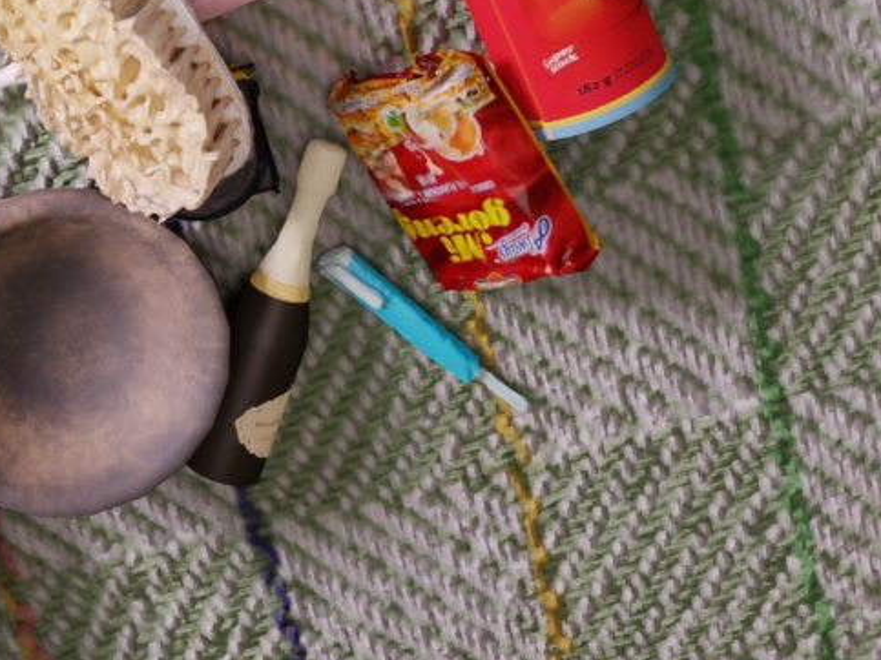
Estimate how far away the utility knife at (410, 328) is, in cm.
87.6
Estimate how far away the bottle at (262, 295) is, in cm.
85.5
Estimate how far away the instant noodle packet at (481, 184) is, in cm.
81.5
